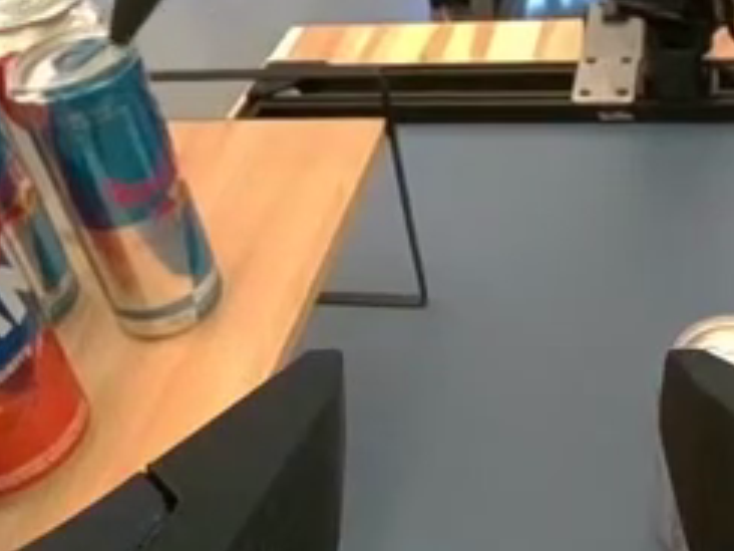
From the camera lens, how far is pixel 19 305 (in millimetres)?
370

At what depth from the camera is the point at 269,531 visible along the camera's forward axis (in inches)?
2.89

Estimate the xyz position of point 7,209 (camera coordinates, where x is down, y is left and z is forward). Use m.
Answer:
(-0.030, 0.159, 0.439)

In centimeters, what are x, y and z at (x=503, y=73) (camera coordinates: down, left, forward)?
(-18.3, -12.5, 87.3)

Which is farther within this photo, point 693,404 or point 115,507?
point 693,404

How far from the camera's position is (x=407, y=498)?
1.793 ft

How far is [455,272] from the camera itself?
2.259 ft

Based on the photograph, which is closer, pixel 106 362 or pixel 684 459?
pixel 684 459

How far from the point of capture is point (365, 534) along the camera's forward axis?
53.4cm

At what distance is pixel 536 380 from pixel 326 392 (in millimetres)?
515

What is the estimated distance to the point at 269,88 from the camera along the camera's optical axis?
929 mm

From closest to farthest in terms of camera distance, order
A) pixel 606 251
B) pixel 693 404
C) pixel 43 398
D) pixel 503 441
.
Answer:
pixel 693 404 < pixel 43 398 < pixel 503 441 < pixel 606 251

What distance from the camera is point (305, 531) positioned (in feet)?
0.28

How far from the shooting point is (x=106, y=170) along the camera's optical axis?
0.40 m

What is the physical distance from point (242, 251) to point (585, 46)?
18.49 inches

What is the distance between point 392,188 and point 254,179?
0.24 metres

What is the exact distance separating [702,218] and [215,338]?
15.40 inches

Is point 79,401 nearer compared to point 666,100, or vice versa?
point 79,401

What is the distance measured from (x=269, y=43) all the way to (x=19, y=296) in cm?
255.9

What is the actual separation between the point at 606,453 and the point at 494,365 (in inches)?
3.78

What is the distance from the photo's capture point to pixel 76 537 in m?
0.07

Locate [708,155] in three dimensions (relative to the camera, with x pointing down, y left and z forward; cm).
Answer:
(-9.4, -26.7, 74.3)

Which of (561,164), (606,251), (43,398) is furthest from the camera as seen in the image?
(561,164)
